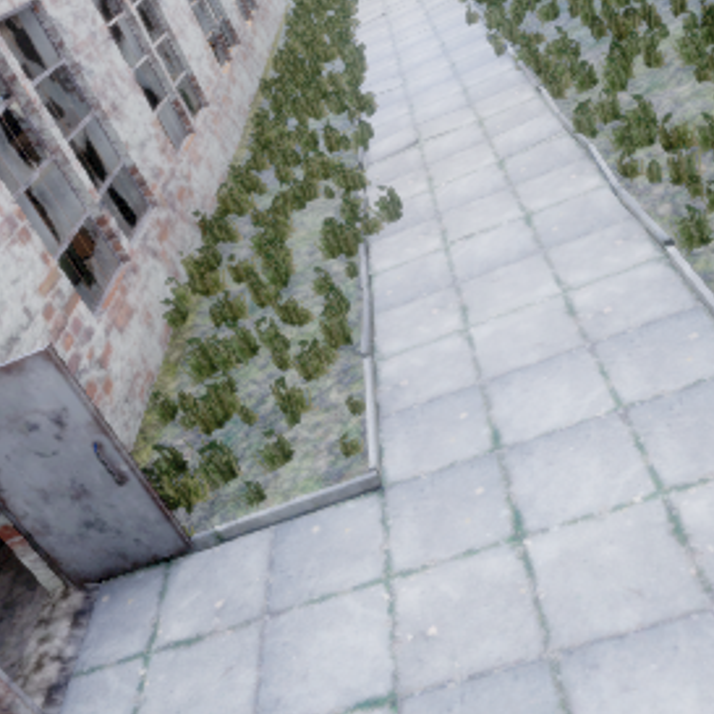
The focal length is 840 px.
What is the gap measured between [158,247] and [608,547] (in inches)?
332

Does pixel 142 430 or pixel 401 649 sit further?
pixel 142 430

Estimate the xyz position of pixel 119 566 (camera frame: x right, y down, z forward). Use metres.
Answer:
(-2.06, 1.82, 7.23)

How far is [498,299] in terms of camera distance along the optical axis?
8637 millimetres

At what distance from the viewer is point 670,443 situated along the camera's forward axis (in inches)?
237

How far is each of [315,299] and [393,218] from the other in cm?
183

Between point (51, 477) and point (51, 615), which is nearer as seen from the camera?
point (51, 477)

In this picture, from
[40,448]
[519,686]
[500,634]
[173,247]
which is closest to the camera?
[519,686]

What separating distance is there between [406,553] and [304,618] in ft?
2.90

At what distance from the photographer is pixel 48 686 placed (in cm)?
649

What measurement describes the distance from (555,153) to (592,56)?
3.59 m

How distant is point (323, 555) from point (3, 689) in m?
2.62

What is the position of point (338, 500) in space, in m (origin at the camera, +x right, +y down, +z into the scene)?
(-0.15, 1.21, 6.98)

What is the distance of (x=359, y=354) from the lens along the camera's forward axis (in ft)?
29.1

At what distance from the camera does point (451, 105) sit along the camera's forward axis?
14.6 metres

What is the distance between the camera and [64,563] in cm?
721

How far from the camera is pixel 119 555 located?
7.17m

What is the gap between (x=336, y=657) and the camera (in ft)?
18.6

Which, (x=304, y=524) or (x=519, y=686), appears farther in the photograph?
(x=304, y=524)

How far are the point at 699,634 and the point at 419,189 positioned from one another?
8348 millimetres

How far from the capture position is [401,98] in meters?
16.3

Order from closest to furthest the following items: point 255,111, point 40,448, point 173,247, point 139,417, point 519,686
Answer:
point 519,686
point 40,448
point 139,417
point 173,247
point 255,111

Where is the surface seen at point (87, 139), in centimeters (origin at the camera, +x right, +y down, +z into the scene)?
(-507, -408, 1581)
